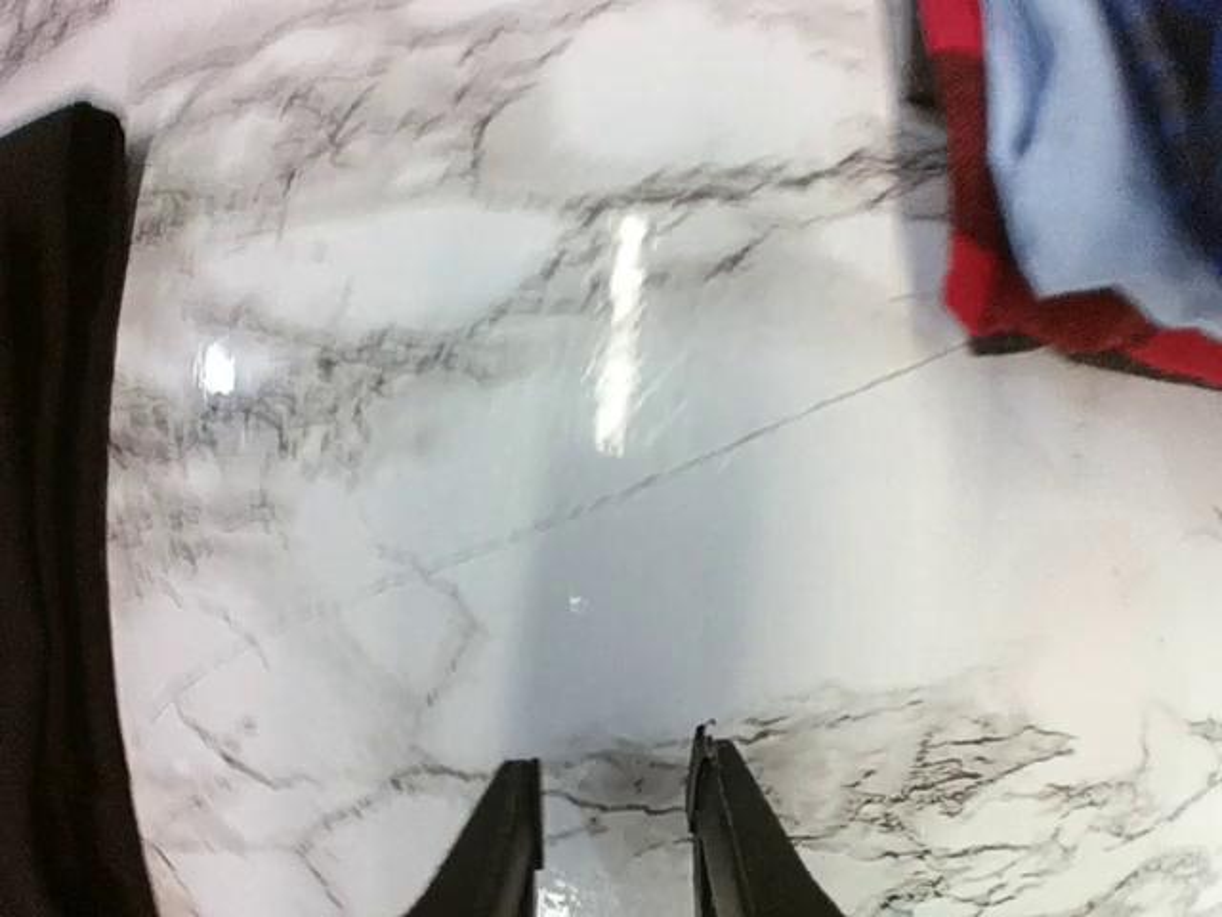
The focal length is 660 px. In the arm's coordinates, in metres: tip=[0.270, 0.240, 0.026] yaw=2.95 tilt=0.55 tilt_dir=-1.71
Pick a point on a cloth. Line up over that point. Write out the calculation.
Cloth: at (44, 373)
Spot straight below the gripper: (604, 758)
Offset right in the picture ≈ -0.112 m
Offset up in the picture ≈ 0.070 m
Picture right, in the arm's axes = (cos(yaw), sin(yaw)) = (cos(2.95), sin(2.95)) = (-0.982, 0.190)
Picture up, in the arm's axes = (-sin(yaw), cos(yaw)) = (-0.190, -0.982)
Move = offset right × picture right + offset up × picture up = -0.112 × (-0.982, 0.190) + 0.070 × (-0.190, -0.982) = (0.097, -0.090) m
New position = tip + move = (0.270, 0.240) + (0.097, -0.090) = (0.367, 0.150) m
Distance to move = √(0.097² + (-0.090)²) = 0.132 m
Lined up before the move (within 0.02 m)? 0.132 ≥ 0.02, so no
